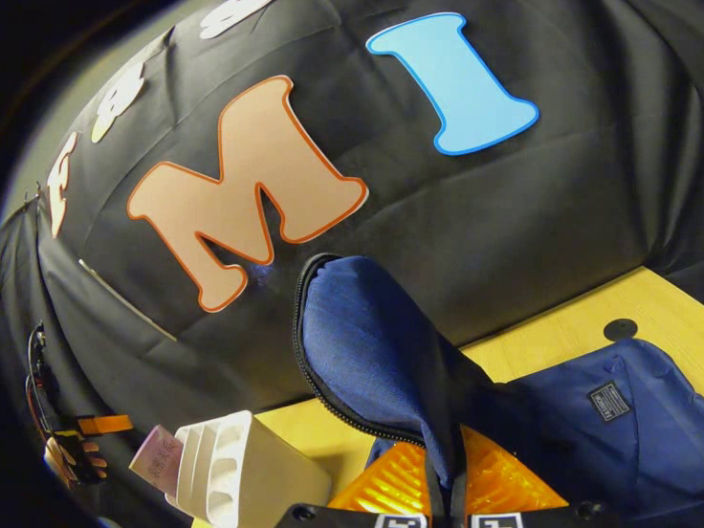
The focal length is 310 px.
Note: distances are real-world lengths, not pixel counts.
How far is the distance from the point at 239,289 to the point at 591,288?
1.984 ft

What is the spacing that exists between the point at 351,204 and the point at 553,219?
0.957 ft

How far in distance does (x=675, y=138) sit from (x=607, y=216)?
0.223m

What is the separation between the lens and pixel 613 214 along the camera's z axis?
0.338m

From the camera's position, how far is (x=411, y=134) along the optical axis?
37.5cm

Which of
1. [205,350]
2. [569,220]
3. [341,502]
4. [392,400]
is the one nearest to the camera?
[341,502]

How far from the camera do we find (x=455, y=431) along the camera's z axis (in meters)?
0.102

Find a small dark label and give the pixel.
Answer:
[608,402]

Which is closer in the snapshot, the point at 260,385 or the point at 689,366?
the point at 689,366

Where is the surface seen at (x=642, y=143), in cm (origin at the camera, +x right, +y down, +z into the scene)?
(41.1, -24.5, 27.5)

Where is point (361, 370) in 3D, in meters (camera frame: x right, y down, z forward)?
(0.002, 0.041, 0.101)

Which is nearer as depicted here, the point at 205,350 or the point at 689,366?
the point at 689,366

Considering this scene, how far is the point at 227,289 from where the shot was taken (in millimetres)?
491

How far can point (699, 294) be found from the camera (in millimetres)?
280

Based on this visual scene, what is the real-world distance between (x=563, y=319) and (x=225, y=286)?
1.849ft

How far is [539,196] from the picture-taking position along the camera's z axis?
362 millimetres

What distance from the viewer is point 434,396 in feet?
0.340

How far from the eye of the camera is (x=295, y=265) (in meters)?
0.464
